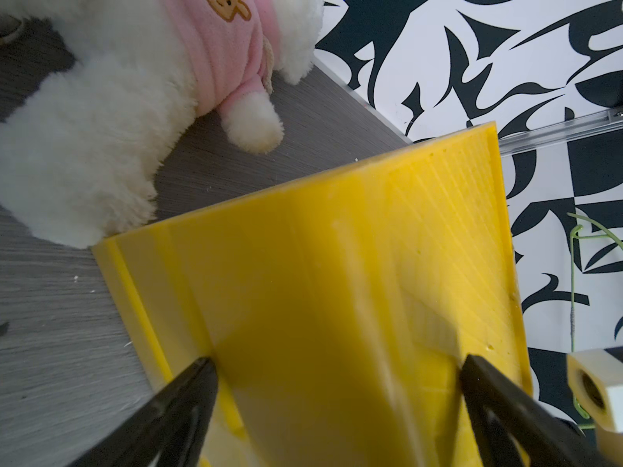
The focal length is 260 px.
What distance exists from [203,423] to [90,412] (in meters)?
0.155

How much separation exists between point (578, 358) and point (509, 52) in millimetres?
465

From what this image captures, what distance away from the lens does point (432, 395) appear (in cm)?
7.2

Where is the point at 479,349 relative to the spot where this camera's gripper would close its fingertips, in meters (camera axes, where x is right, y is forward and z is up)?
(0.062, 0.009, 0.002)

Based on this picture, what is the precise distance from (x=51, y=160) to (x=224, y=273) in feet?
0.399

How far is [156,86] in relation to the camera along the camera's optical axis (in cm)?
16.4

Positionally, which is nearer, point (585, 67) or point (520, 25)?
point (520, 25)

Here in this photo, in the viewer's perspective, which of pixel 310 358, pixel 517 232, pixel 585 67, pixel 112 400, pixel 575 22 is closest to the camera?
pixel 310 358

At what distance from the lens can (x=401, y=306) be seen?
0.065m

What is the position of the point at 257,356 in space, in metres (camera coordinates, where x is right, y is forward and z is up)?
(-0.016, 0.082, -0.035)

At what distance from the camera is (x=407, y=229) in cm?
6.9

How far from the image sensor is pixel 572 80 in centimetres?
44.4

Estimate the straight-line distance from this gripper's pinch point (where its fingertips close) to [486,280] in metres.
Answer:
0.084

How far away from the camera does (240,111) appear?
21.0 cm

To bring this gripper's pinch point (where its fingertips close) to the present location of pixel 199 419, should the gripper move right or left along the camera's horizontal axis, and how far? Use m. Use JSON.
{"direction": "left", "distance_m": 0.046}

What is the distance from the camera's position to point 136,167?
0.163 m

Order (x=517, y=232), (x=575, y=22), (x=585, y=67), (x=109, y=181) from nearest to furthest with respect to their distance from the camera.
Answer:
(x=109, y=181)
(x=575, y=22)
(x=585, y=67)
(x=517, y=232)

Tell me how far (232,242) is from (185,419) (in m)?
0.060

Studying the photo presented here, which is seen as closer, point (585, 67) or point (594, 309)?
point (585, 67)

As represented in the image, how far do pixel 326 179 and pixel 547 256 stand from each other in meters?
0.777

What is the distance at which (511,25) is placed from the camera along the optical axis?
0.353 m

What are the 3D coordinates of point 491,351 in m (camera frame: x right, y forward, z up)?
(0.086, 0.119, -0.053)

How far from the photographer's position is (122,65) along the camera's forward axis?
155 mm

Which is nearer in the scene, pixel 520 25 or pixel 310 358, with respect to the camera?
pixel 310 358

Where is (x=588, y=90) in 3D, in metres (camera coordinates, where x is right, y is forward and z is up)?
(0.553, 0.463, 0.268)

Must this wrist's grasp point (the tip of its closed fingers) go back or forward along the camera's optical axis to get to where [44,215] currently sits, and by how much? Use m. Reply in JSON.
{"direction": "forward", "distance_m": 0.045}

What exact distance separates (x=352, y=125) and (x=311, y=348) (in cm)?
43.5
